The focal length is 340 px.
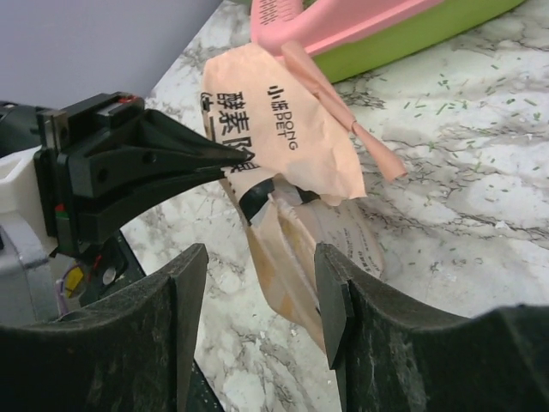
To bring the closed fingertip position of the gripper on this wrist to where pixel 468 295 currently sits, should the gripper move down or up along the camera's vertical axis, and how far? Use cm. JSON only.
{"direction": "down", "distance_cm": 5.6}

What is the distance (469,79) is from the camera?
1.188 ft

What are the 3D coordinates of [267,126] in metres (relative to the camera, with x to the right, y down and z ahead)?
(-0.007, -0.063, 0.265)

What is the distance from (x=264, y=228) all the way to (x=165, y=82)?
2.148ft

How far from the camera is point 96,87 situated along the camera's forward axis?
73.4 cm

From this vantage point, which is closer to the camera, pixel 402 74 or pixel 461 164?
pixel 461 164

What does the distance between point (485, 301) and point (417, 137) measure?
18.0 centimetres

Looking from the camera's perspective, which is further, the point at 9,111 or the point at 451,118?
the point at 451,118

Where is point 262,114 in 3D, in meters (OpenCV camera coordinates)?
(-0.011, -0.073, 0.267)

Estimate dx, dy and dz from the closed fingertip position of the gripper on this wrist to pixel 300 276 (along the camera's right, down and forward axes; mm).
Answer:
(21, 21, 44)

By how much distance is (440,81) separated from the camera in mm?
380

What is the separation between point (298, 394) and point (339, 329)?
256 mm

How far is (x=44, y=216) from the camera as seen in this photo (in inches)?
6.80

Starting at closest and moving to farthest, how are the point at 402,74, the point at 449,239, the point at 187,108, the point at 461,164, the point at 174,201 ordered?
1. the point at 449,239
2. the point at 461,164
3. the point at 402,74
4. the point at 174,201
5. the point at 187,108

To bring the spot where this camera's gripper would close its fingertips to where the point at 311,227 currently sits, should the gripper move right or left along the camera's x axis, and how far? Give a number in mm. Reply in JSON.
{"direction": "right", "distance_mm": 28}

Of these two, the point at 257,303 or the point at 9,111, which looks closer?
the point at 9,111

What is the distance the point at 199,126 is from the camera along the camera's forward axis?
0.60 metres

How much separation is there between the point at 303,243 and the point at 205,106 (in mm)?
144

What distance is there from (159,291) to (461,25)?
17.10 inches

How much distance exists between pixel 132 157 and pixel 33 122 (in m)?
0.06

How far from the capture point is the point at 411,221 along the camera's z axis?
1.087 feet

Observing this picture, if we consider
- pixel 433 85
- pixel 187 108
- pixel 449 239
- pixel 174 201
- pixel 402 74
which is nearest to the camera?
pixel 449 239

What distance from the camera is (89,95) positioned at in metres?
0.73

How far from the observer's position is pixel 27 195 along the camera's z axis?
156 millimetres

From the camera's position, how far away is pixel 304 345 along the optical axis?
336 mm

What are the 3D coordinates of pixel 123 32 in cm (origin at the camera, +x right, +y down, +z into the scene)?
(-32.5, -37.4, 71.2)

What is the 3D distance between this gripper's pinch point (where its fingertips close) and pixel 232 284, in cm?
27.9
